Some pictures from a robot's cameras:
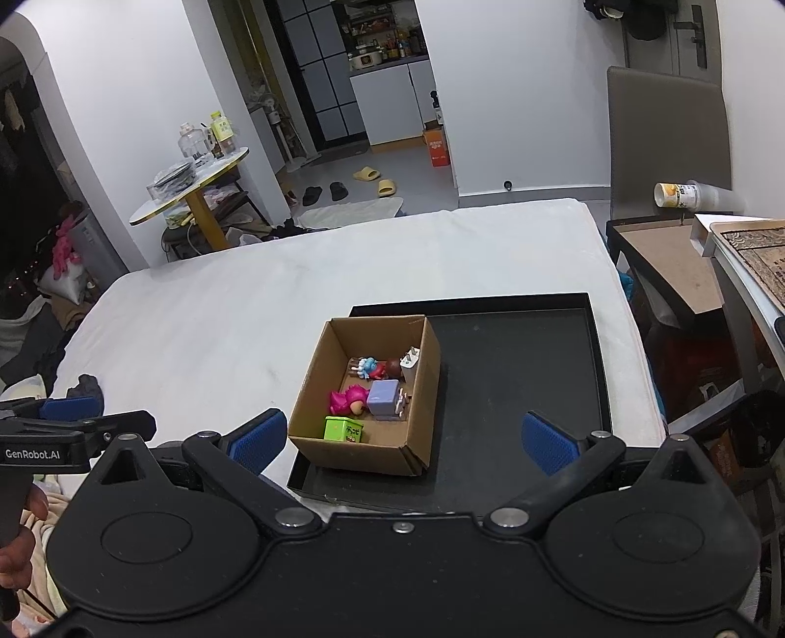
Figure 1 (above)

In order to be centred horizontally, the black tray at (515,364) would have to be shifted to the left.
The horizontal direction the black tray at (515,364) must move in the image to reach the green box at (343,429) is left.
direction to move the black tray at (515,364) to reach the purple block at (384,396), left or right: left
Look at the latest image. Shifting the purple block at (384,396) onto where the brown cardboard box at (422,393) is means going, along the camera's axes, 4.7 cm right, 1.2 cm up and 4.1 cm back.
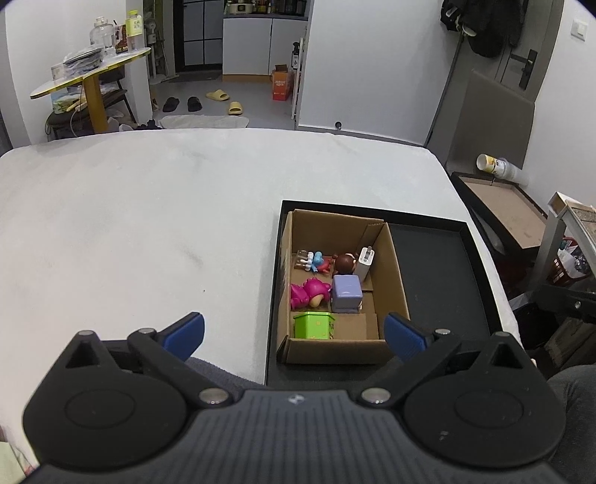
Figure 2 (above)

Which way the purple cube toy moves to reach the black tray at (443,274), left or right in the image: right.
